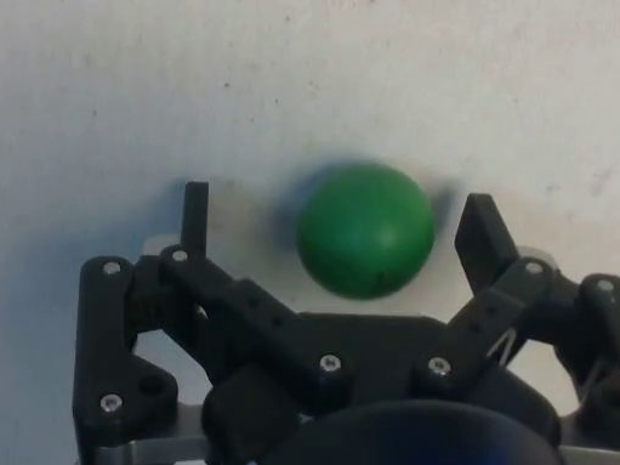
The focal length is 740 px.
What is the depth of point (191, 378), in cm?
30.8
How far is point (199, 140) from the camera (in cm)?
23.4
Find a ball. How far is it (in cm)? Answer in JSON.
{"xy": [365, 231], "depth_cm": 21.7}
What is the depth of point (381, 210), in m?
0.22
